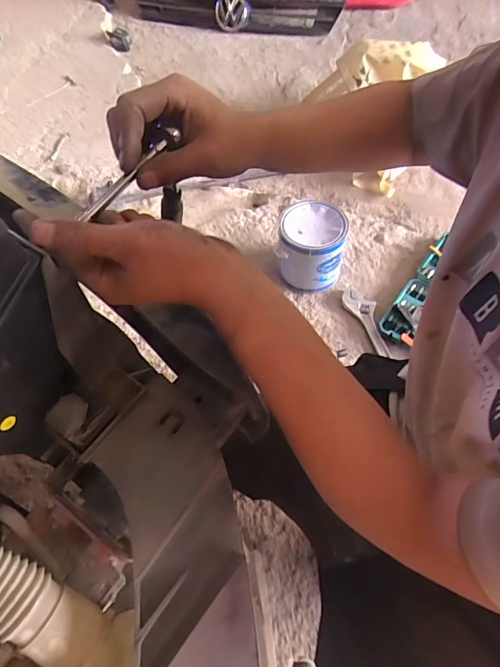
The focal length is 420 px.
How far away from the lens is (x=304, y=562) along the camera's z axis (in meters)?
0.750

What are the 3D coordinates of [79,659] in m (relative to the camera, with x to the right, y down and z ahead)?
(-0.103, 0.197, 0.256)

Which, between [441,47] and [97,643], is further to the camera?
[441,47]

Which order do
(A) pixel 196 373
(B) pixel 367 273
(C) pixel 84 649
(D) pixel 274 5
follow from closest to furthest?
(C) pixel 84 649 < (A) pixel 196 373 < (B) pixel 367 273 < (D) pixel 274 5

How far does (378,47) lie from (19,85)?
47.31 inches

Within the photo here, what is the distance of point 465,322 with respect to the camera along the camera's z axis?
358mm

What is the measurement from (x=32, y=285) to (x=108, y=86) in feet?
5.042

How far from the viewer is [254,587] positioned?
0.274 m

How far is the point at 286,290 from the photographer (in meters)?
1.065

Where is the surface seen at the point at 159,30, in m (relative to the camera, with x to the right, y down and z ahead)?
(-0.358, -1.199, 1.666)

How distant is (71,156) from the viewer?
4.256 feet

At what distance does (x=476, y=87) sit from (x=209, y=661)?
0.444 meters

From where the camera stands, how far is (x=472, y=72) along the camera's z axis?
1.127ft

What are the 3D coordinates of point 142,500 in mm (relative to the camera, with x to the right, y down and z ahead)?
(-74, 115, 289)

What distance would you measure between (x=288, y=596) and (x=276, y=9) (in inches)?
78.43

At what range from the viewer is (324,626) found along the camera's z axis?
50.3 cm

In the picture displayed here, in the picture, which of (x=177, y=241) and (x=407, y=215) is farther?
(x=407, y=215)

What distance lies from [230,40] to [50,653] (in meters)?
1.935

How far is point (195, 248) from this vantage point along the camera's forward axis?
0.904ft

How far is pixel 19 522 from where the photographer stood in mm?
302

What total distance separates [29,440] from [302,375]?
193mm

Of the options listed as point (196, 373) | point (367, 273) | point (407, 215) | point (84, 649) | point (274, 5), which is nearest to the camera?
point (84, 649)

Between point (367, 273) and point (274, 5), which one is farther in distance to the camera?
point (274, 5)
